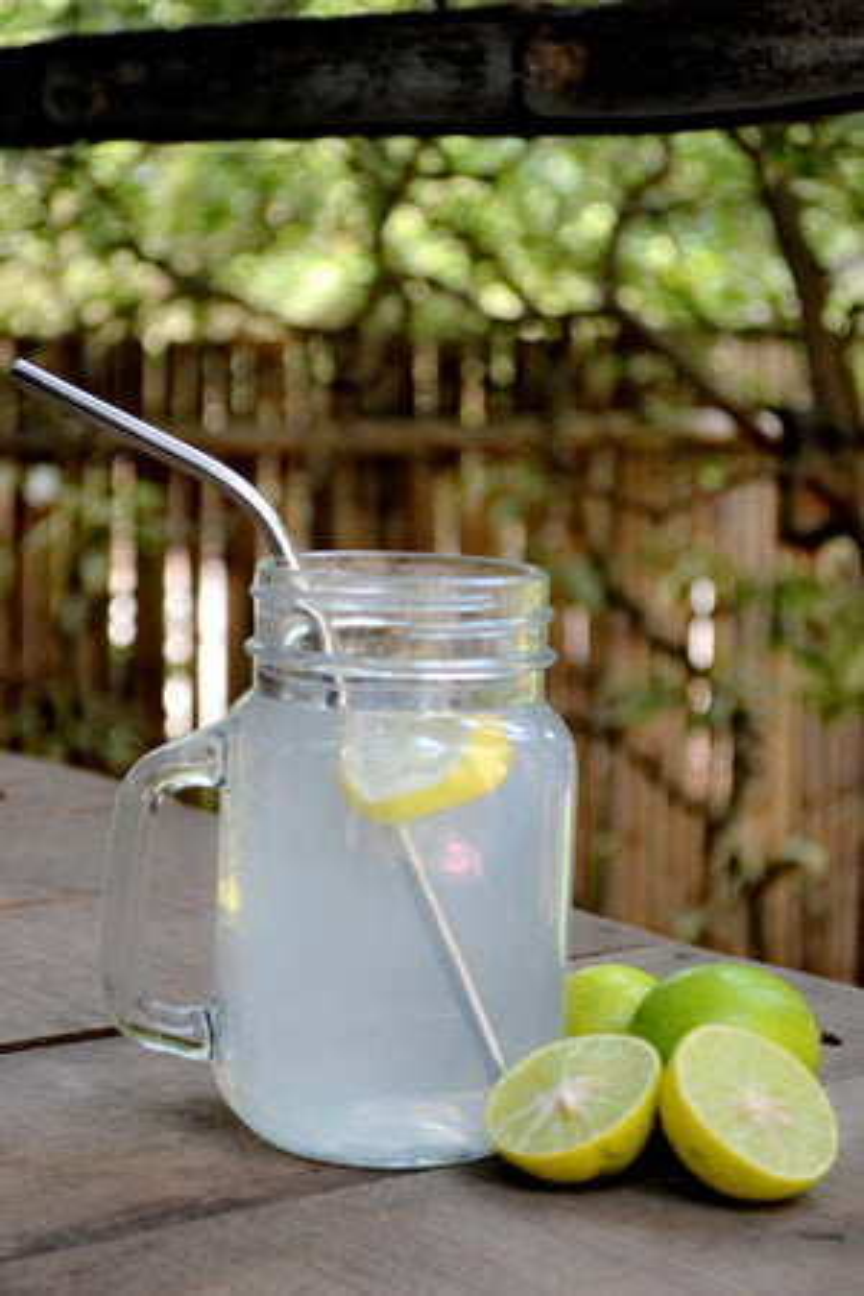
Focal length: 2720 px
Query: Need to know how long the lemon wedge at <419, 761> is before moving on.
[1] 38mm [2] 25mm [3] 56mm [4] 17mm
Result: 1
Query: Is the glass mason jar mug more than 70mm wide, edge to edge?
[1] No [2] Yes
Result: 2
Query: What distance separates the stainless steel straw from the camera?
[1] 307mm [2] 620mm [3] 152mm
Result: 2
